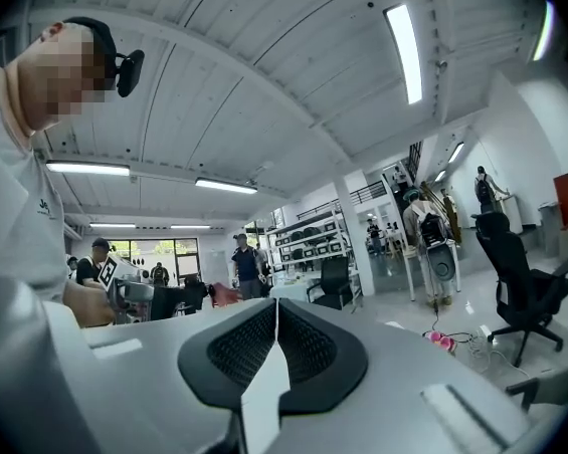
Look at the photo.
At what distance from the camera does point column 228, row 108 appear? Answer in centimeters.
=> 144.7cm.
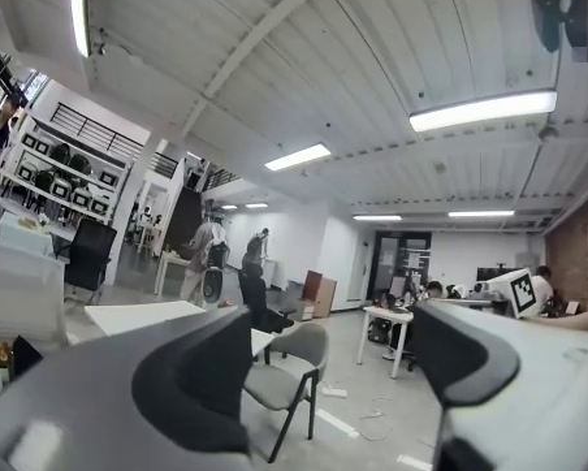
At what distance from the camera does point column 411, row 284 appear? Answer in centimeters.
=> 294.5cm.
